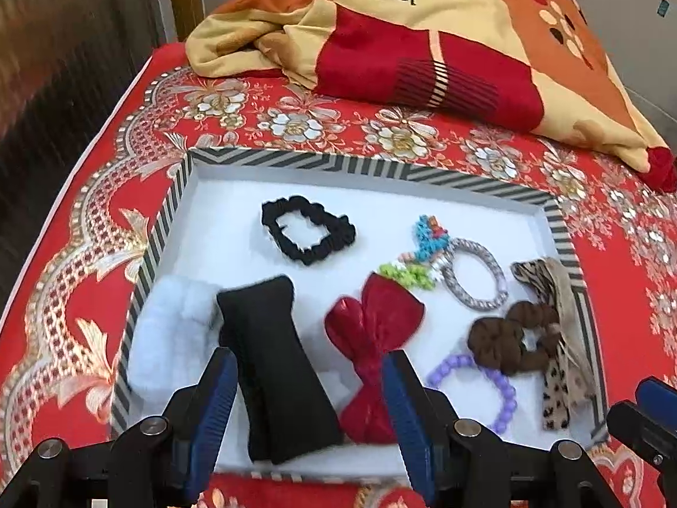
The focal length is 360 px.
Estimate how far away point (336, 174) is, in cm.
29.1
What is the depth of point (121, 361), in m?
0.188
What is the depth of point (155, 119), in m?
0.346
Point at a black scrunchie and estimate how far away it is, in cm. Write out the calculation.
Pixel: (340, 237)
Edges: (262, 211), (342, 248)
Span in the image = sqrt((342 - 262)**2 + (248 - 211)**2) = 88 px
Actual span ~ 6.5 cm
Distance = focal length * actual span / span in the image = 360 * 6.5 / 88 = 26.6 cm
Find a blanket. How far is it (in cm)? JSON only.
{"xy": [431, 11], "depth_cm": 35.9}
